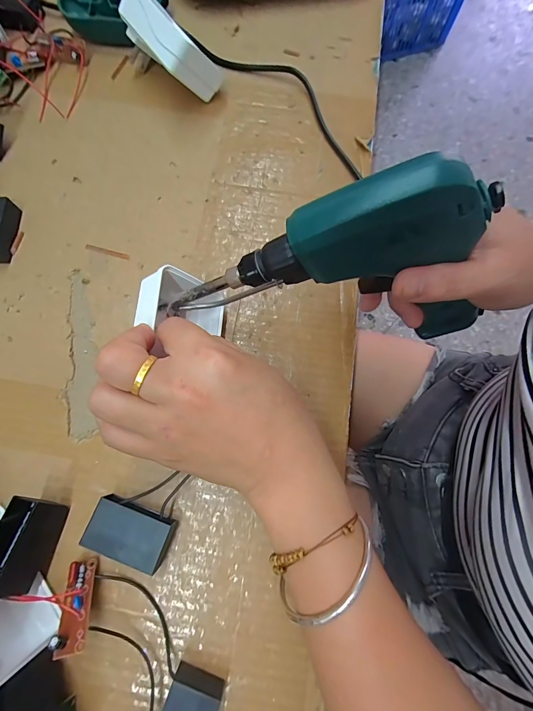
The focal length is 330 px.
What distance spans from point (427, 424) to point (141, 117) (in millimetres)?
414

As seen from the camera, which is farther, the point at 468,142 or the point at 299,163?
the point at 468,142

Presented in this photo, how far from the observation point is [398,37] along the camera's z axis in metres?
1.387

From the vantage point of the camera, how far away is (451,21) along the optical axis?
56.53 inches

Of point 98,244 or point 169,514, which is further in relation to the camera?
point 98,244

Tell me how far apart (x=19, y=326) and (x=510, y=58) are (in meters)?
2.130

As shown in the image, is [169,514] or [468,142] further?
[468,142]

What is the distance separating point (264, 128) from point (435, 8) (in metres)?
1.763

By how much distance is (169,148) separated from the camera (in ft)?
0.959

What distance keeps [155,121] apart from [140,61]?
2.79 inches

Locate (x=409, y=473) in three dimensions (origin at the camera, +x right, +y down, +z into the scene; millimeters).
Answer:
(144, 118, 335)

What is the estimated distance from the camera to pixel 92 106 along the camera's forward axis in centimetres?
30.6

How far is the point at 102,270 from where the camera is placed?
0.262 m

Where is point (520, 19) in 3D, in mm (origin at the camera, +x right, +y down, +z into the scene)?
(1159, -1533, 1525)

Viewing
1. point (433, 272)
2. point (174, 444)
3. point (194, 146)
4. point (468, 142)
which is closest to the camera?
point (174, 444)

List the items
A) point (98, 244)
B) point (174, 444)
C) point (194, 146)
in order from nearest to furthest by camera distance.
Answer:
point (174, 444)
point (98, 244)
point (194, 146)

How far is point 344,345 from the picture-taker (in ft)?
0.807

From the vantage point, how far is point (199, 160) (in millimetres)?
289

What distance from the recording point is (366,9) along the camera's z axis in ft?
1.096

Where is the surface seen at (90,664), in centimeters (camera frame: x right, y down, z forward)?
(-10.2, 18.0, 19.4)

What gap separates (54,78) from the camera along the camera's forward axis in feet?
1.024

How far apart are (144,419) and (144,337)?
0.140ft

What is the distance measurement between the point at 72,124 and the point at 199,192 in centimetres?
13.9
